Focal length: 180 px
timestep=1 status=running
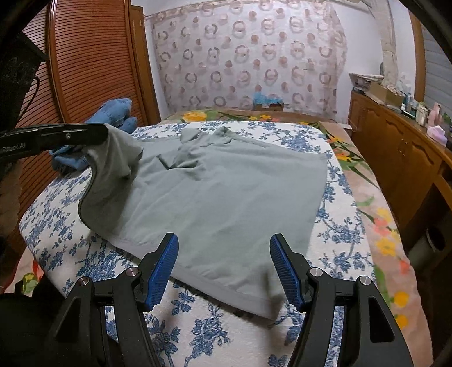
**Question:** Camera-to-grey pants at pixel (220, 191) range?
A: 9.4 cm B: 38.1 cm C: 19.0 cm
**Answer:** C

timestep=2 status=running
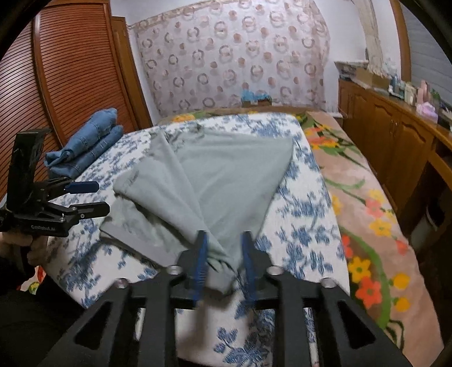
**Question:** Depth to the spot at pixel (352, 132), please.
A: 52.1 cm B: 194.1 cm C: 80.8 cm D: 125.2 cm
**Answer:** D

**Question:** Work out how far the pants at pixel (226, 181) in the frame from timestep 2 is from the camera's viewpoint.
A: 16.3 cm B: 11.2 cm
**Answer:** A

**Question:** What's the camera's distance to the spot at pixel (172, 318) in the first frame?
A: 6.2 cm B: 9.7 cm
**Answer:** B

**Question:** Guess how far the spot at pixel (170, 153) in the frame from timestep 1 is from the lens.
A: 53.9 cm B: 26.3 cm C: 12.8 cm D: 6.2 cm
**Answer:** B

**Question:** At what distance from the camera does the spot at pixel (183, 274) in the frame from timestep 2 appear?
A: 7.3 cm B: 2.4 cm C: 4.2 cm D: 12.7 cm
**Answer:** A

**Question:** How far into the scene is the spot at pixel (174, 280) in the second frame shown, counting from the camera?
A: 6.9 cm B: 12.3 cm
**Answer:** A

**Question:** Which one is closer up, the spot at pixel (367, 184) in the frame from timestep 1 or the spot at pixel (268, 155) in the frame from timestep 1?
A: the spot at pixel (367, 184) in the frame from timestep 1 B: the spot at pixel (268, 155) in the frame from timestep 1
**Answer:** B

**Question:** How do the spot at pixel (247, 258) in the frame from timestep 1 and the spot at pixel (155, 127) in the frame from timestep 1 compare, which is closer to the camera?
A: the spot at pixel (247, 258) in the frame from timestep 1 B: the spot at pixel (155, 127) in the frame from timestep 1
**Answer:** A

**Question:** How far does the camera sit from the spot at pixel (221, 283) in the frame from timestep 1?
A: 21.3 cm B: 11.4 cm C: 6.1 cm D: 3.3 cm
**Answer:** B

